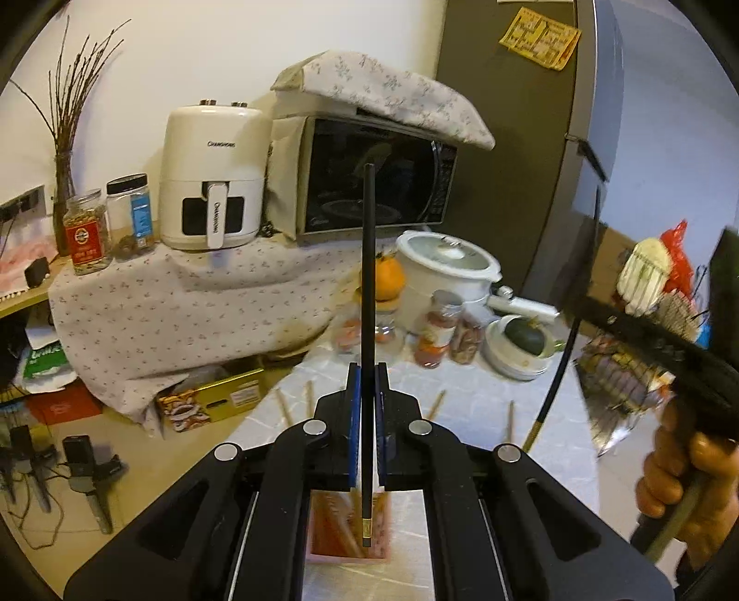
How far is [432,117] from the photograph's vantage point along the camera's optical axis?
56.3cm

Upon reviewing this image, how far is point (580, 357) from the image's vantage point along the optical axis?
25.95 inches

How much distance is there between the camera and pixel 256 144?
46.9 centimetres

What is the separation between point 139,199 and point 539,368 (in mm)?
864

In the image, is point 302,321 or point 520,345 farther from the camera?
point 302,321

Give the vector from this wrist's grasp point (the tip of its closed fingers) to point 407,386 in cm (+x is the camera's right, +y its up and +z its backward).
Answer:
(6.8, -11.7, -36.5)

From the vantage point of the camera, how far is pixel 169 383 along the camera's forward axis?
19.99 inches

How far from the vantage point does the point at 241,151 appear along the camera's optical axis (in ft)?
1.459

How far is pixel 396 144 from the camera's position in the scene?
0.566 metres

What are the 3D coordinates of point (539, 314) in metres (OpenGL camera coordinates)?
(0.414, -0.028, -0.606)

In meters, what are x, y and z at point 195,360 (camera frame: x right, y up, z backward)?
(-0.388, -0.130, -0.540)

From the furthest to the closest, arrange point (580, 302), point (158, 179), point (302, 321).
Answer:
point (302, 321) > point (158, 179) > point (580, 302)

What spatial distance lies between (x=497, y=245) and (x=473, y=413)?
61.5 centimetres

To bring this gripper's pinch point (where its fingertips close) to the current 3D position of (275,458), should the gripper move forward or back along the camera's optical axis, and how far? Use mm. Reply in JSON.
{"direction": "back", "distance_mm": 64}

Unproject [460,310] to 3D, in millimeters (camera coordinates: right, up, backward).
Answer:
(165, -15, -497)

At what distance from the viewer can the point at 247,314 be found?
605mm

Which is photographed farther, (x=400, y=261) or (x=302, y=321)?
(x=302, y=321)

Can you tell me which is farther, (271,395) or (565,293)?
(565,293)

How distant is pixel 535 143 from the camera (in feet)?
2.144

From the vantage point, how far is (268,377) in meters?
0.680

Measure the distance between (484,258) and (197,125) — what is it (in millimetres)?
660

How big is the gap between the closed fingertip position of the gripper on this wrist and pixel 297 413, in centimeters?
33.0

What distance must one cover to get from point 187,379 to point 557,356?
3.007 ft

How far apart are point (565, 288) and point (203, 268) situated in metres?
1.465

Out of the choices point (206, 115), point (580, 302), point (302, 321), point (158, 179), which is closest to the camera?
point (580, 302)

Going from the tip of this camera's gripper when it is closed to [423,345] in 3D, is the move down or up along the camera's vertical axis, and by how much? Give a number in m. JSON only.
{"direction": "down", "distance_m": 0.045}
